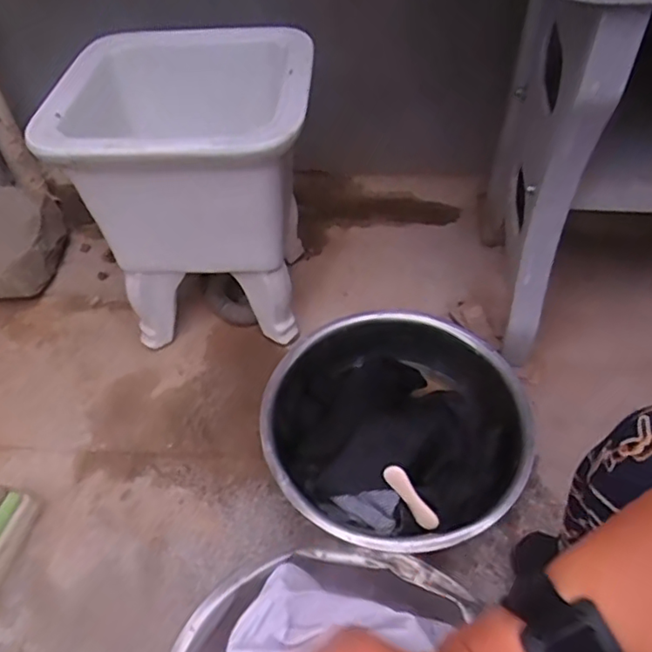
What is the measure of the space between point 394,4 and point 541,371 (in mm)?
680

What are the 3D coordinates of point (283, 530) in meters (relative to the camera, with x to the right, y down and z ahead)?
(-0.055, 0.268, 0.777)

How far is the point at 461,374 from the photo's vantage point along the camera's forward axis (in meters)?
0.862

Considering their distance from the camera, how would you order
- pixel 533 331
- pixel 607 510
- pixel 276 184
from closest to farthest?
pixel 607 510
pixel 276 184
pixel 533 331

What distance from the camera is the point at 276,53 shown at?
32.57 inches

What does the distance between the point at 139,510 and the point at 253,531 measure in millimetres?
160

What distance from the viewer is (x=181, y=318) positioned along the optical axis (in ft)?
3.388

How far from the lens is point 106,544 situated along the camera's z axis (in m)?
0.774

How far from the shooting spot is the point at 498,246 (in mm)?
1025

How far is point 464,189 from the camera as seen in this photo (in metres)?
1.125

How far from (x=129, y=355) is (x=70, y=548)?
311mm

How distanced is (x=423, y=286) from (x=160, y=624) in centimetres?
64.2

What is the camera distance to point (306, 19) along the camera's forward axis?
3.780 ft

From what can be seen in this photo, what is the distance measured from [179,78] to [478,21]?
0.471 metres

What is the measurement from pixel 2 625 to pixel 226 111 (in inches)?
30.23

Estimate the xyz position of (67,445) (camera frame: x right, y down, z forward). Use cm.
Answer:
(-38.3, 17.8, 87.9)

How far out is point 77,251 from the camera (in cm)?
113.1

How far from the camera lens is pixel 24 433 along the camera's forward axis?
35.00 inches

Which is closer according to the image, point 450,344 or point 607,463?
point 607,463

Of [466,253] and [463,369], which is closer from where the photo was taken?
[463,369]

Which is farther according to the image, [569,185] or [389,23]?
[389,23]

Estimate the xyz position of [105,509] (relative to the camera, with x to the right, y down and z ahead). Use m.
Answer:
(-0.300, 0.249, 0.805)

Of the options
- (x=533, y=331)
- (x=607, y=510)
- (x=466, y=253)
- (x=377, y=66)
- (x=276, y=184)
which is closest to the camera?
(x=607, y=510)
